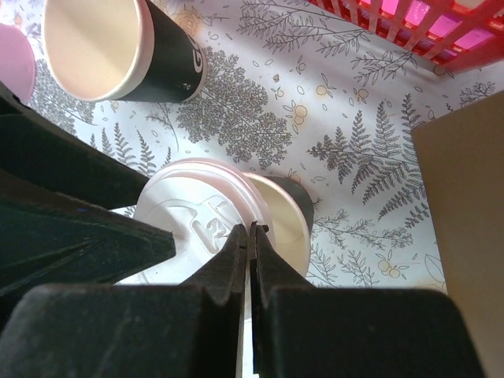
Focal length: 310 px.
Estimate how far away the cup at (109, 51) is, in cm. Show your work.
Actual size ~ 11.9 cm
Endpoints: (44, 51), (201, 51)
Size in pixels = 201 - 44 = 157 px
Distance from the camera = focal length * actual size / size in pixels = 310 * 11.9 / 157 = 23.5 cm
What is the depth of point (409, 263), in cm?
25.4
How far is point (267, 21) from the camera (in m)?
0.27
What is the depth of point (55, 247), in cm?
11.6
